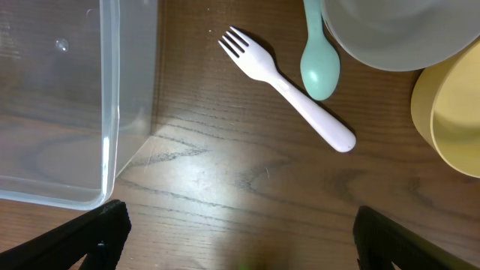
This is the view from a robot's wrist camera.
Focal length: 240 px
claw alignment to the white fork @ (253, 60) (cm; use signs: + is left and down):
(-1.3, -4.2)
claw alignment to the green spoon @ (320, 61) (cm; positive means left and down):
(-6.9, -4.2)
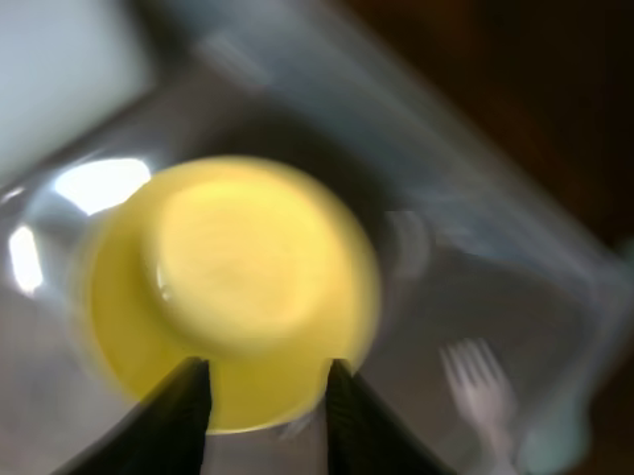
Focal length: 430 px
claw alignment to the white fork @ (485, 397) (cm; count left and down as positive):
(-13.2, 12.2)
